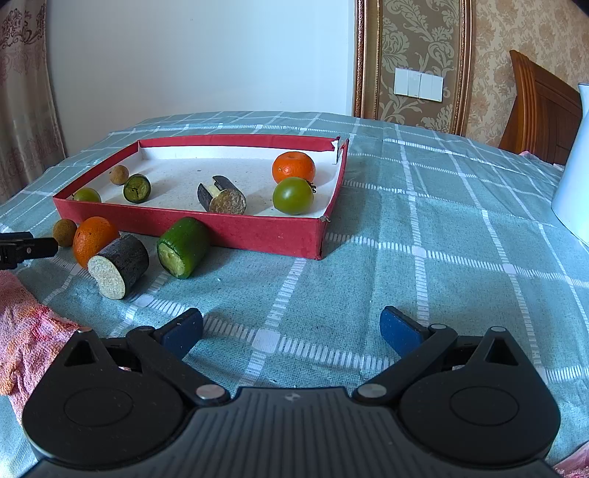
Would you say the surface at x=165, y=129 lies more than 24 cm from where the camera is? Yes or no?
Yes
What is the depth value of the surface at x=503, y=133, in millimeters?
783 mm
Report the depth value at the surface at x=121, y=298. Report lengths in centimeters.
15.9 cm
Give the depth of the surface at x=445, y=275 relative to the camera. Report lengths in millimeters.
180 mm
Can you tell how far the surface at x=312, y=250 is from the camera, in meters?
0.189 m
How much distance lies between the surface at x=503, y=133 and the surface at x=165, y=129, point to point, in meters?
1.167 m
